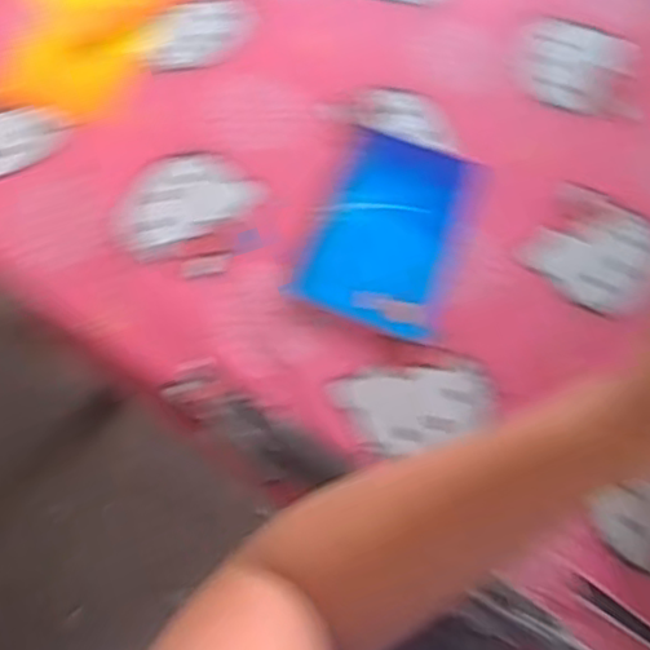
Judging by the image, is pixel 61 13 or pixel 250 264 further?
pixel 61 13

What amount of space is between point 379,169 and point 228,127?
10.5 cm

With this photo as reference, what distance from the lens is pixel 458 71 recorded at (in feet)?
1.855

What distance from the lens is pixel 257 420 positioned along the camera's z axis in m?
0.465

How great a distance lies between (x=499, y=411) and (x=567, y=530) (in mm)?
70

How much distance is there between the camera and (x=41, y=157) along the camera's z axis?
51.2 cm

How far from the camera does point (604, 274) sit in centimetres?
51.3

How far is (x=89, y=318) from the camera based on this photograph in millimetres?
476

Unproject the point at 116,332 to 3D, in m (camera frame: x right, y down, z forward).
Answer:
(-0.122, 0.003, 0.475)

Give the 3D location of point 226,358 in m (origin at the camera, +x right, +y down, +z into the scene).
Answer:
(-0.057, 0.018, 0.473)

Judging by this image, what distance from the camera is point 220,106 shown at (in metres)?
0.533

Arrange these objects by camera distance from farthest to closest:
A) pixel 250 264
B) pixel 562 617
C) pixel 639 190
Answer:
pixel 639 190, pixel 250 264, pixel 562 617

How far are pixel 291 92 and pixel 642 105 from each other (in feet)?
0.804

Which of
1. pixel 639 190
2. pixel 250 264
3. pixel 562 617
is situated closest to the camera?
pixel 562 617

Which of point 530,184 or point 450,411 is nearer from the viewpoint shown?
point 450,411

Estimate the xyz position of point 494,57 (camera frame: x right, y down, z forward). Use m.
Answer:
(0.123, -0.194, 0.574)

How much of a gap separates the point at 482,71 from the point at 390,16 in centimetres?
7.8

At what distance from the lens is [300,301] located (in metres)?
0.485

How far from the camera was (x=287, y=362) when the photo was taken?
473 mm

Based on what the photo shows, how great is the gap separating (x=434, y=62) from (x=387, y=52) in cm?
3.5

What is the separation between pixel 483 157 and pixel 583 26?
0.480 feet

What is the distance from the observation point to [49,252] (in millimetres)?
485
